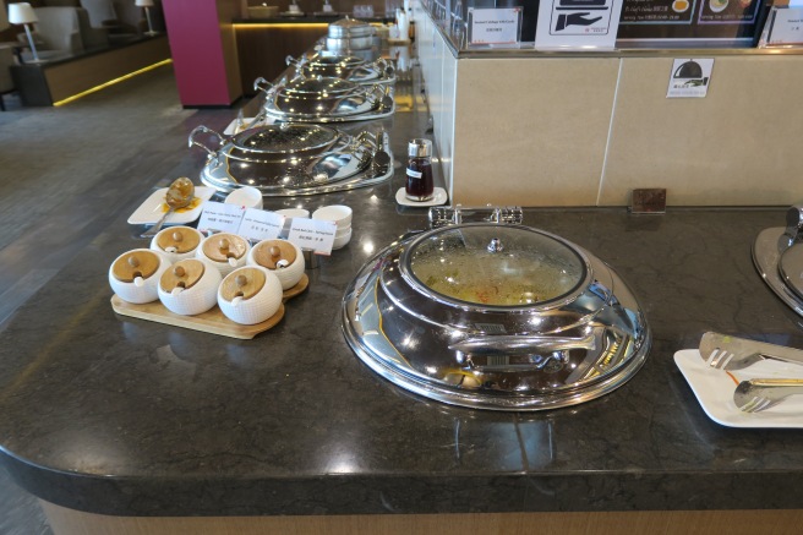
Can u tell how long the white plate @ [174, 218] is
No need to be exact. I'd say 8 inches.
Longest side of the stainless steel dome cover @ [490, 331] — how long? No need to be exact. It's 18 inches long.
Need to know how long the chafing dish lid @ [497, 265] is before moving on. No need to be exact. 11 inches.
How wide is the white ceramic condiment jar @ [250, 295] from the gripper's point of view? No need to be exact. About 4 inches across.
